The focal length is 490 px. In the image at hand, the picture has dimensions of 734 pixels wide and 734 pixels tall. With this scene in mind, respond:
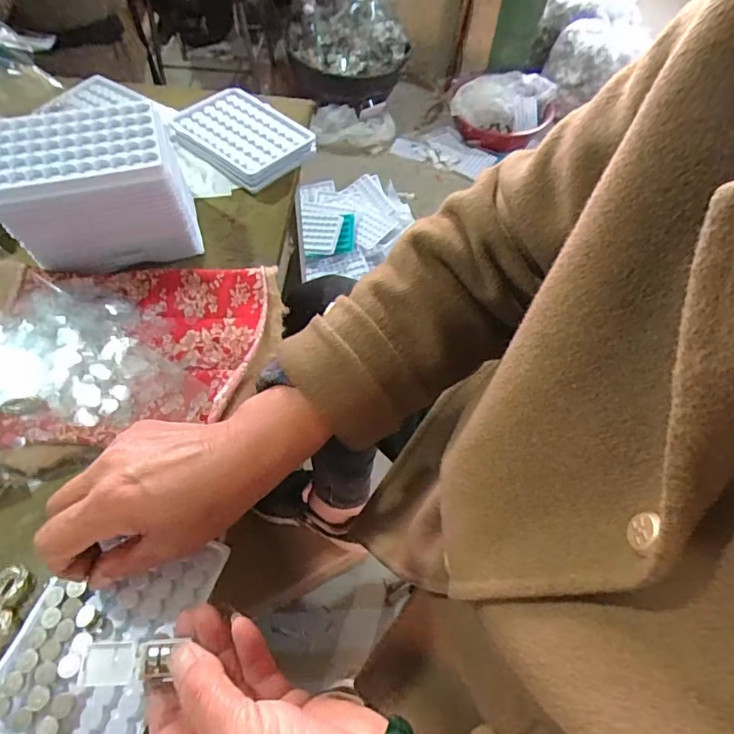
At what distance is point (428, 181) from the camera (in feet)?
5.261

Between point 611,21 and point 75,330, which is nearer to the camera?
point 75,330

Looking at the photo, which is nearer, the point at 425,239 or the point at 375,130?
the point at 425,239

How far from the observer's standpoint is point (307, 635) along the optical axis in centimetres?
89.3

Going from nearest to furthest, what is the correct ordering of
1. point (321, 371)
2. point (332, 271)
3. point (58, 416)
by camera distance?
point (321, 371), point (58, 416), point (332, 271)

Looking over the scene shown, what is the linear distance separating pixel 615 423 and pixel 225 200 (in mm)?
427

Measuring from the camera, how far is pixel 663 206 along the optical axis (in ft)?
0.575

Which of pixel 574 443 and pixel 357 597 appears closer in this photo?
pixel 574 443

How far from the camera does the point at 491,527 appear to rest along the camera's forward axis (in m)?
0.226

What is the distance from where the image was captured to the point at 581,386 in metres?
0.198

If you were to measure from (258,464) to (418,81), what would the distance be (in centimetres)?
207.6

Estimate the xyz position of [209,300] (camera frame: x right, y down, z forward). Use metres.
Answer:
(-0.130, -0.055, 0.406)

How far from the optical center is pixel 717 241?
126mm

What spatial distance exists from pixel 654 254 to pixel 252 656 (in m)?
0.264

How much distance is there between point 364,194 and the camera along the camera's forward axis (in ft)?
3.390

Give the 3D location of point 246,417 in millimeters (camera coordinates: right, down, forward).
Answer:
(-74, 31, 303)

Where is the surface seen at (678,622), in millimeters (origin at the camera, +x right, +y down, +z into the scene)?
(109, 90, 173)

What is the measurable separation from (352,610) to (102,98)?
89.6 centimetres

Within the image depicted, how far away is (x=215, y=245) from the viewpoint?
461 millimetres

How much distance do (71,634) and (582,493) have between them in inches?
11.32

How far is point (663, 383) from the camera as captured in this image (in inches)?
7.24

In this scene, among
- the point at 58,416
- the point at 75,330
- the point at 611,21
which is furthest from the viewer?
the point at 611,21

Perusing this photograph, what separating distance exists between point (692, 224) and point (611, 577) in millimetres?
133
